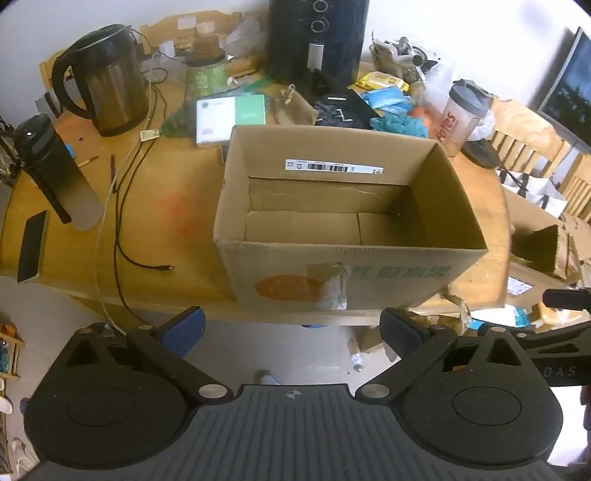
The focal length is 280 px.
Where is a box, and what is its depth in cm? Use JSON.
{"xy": [329, 218], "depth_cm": 41.3}
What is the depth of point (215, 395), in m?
0.057
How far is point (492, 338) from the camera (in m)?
0.073
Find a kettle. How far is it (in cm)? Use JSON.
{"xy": [103, 62], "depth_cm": 35.5}
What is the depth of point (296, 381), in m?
0.940
